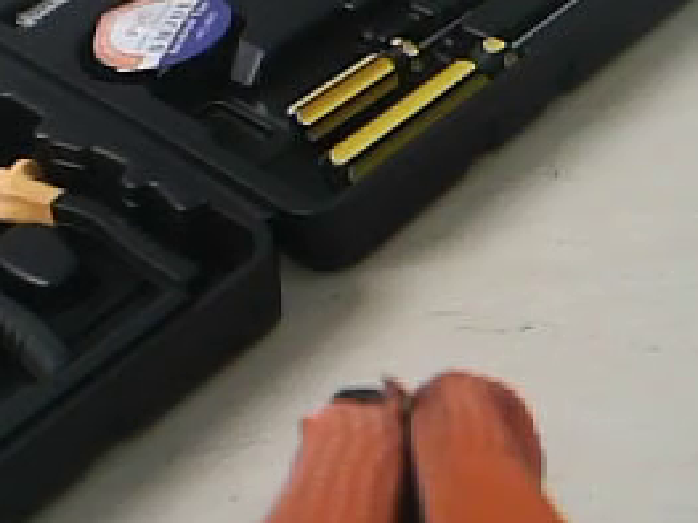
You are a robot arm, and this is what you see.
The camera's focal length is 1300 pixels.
Less than 6.4 in between the lens and the surface at 107,205? Format: JSON

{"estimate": false}

depth of the surface at 404,465
(in inches) Format: JSON

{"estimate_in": 3.9}

depth from camera for the surface at 27,264
(in inches) Format: JSON

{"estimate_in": 15.4}

